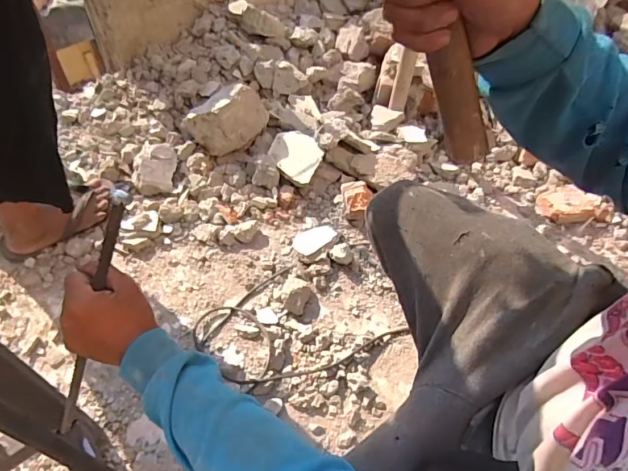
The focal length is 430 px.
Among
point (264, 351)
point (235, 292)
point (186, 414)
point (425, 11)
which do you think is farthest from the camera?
point (235, 292)

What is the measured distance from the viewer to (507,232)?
57.1 cm

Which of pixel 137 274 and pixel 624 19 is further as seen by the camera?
pixel 624 19

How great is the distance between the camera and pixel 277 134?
1.10 meters

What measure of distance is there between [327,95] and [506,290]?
884 millimetres

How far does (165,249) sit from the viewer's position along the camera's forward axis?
0.96 meters

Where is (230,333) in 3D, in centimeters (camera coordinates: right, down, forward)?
(-16.3, 19.1, 84.4)

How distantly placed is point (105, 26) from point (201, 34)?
25.0 cm

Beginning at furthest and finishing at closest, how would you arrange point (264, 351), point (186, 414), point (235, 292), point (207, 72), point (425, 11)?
1. point (207, 72)
2. point (235, 292)
3. point (264, 351)
4. point (186, 414)
5. point (425, 11)

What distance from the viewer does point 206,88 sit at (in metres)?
1.18

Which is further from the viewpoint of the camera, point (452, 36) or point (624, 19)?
point (624, 19)

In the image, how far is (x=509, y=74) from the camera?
1.114ft

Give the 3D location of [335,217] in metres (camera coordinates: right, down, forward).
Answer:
(0.051, -0.043, 1.041)

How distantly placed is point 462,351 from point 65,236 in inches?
33.47

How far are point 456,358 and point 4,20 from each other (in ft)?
2.44

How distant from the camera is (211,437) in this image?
353 millimetres

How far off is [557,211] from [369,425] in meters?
0.71

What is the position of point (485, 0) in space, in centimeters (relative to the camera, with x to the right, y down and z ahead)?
(11.1, -15.1, 28.2)

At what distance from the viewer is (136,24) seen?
1.17 meters

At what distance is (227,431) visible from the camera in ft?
1.18

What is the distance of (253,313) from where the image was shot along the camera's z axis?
86.9 centimetres

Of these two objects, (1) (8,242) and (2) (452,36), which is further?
(1) (8,242)

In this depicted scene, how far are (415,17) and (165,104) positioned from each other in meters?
0.95
